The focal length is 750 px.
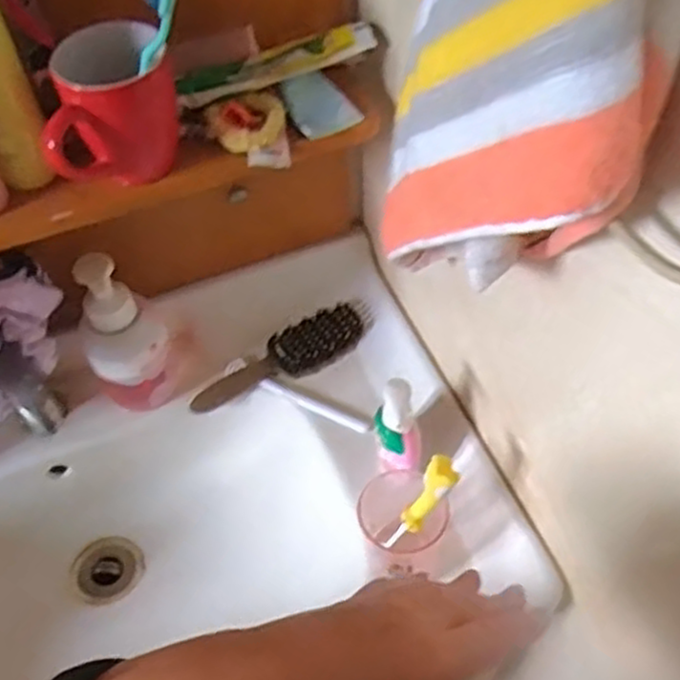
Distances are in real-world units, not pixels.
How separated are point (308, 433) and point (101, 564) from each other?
282mm

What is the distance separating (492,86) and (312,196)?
1.595 feet

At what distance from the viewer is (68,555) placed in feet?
2.711

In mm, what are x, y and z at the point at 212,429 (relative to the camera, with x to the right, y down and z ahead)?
(-142, 101, 821)

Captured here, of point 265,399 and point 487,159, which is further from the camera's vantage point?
point 265,399

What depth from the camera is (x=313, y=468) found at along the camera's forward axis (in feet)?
2.604

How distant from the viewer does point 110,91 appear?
547 millimetres

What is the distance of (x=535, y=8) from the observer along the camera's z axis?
12.27 inches

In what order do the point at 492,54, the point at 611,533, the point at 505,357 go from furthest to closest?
the point at 505,357, the point at 611,533, the point at 492,54

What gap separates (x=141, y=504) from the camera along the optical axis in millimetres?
832

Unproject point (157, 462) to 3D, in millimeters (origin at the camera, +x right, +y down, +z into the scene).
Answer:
(-205, 139, 826)

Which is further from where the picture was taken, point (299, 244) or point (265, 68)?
point (299, 244)

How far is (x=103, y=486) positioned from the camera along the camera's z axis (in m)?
0.823

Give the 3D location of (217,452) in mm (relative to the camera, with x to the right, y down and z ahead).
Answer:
(-137, 127, 824)

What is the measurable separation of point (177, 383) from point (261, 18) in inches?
14.85

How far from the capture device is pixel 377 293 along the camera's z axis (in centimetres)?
86.2

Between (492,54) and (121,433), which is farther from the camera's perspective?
(121,433)

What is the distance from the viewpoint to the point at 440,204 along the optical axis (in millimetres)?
413

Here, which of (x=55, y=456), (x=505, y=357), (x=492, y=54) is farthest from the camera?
(x=55, y=456)

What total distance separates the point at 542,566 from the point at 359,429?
0.765 ft

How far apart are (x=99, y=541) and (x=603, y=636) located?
1.769ft

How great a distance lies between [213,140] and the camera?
63.4 cm

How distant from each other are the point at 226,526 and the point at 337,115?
44.9 centimetres
